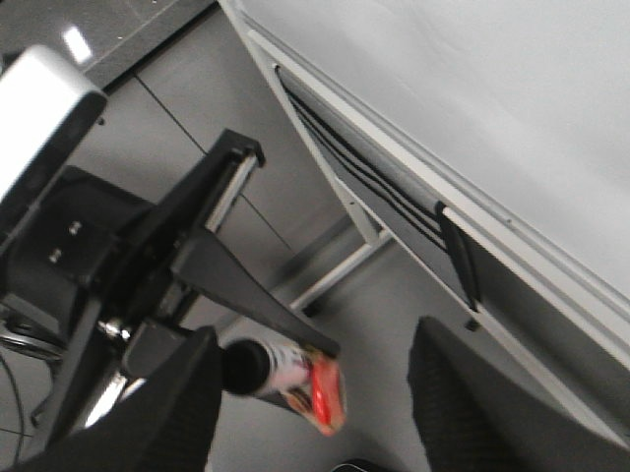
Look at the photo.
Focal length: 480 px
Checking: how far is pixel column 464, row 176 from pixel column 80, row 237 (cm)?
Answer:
Approximately 30 cm
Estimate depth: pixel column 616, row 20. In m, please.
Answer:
Approximately 0.17 m
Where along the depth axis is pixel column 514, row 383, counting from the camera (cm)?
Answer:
Approximately 8 cm
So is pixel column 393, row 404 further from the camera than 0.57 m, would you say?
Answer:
Yes
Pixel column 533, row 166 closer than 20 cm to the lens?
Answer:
No
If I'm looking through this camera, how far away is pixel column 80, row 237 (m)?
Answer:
Approximately 0.18 m
